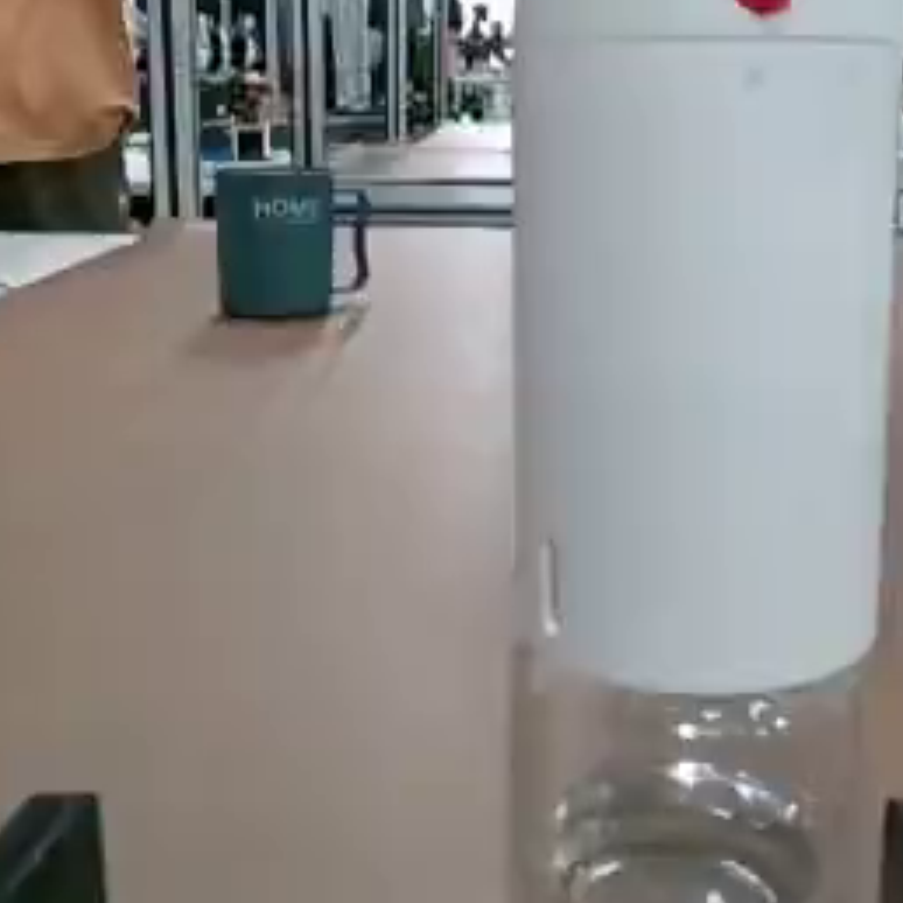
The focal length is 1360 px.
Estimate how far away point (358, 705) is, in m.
0.361
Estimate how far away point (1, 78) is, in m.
1.591
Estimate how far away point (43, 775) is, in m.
0.323
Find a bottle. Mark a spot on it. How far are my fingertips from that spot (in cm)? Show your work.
Where the fingertips would meet: at (501, 817), depth ≈ 15.6 cm
Bottle: at (712, 68), depth ≈ 18.4 cm
Ahead = object depth - fingertip depth = 18.4 - 15.6 = 2.8 cm
Right of the fingertips ≈ 2.7 cm
Down from the fingertips ≈ -9.3 cm
Straight-line distance = √(ahead² + right² + down²) = √(2.8² + 2.7² + (-9.3)²) = 10.1 cm
